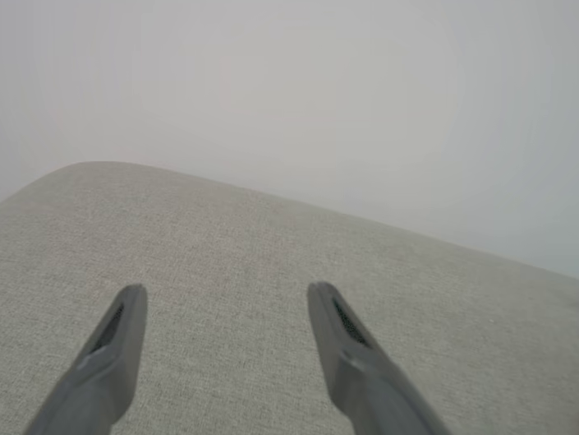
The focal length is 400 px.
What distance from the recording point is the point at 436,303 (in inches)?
13.97

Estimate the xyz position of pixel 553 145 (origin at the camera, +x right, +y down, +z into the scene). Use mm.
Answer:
(375, -101, 642)

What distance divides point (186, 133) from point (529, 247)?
59.0 cm

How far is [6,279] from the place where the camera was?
262 mm

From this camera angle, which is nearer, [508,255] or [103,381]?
[103,381]

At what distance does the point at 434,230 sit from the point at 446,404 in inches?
18.73

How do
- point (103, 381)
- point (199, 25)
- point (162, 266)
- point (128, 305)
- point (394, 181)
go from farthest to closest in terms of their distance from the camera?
point (394, 181), point (199, 25), point (162, 266), point (128, 305), point (103, 381)

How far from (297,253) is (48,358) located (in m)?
0.224

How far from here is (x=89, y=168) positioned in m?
0.487

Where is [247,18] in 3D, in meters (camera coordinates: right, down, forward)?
(-0.061, -0.275, 0.589)

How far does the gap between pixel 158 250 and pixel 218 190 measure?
170mm

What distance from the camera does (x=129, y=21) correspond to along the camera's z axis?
0.597m

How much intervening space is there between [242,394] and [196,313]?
0.070m

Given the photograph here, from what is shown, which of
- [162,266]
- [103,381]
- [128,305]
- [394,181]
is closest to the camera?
[103,381]

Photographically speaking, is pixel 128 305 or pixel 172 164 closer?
pixel 128 305

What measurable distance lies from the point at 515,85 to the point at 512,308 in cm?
36.1

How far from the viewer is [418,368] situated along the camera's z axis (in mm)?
278

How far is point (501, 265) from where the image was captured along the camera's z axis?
48.2cm

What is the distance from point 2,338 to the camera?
217mm

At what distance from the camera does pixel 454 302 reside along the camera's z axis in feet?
1.199

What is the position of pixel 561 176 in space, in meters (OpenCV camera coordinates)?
(0.399, -0.058, 0.661)

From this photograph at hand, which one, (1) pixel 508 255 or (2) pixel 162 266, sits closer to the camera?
(2) pixel 162 266

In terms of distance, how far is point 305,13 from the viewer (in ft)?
1.915
